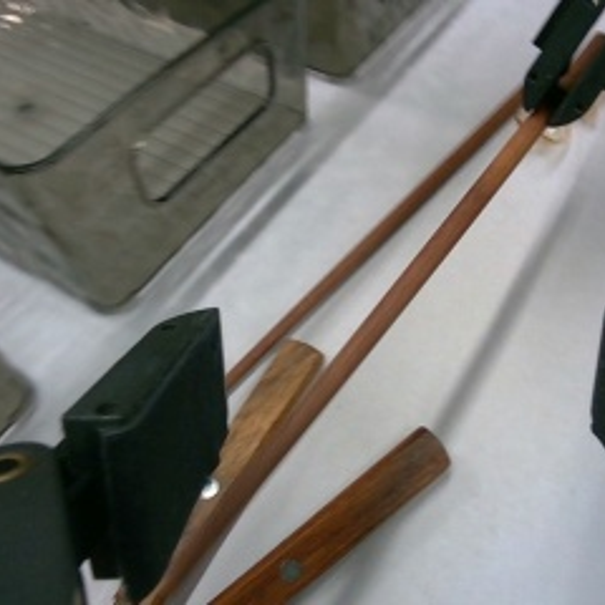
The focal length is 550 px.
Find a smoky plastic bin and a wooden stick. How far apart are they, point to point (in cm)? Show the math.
Smoky plastic bin: at (107, 119), depth ≈ 16.9 cm
Wooden stick: at (409, 467), depth ≈ 17.7 cm
Offset across the image ≈ 14.5 cm
Depth offset = 17.7 - 16.9 = 0.8 cm
Total distance = sqrt(offset across the image^2 + depth offset^2) = sqrt(14.5^2 + 0.8^2) = 14.5 cm
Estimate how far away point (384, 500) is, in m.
0.172
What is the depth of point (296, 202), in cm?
25.6
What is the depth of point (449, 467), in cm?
18.8
